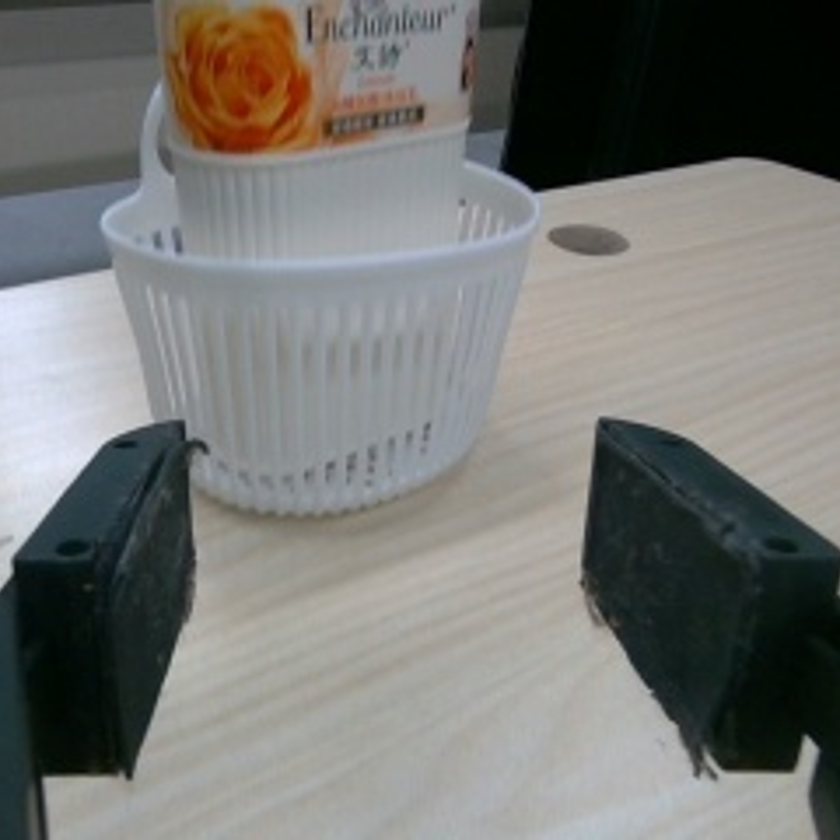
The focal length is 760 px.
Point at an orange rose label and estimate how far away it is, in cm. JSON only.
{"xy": [302, 75], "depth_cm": 19.7}
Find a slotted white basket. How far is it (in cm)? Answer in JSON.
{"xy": [320, 358], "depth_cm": 22.1}
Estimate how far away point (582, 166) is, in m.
1.475
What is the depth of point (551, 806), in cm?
18.8
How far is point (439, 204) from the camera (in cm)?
24.3
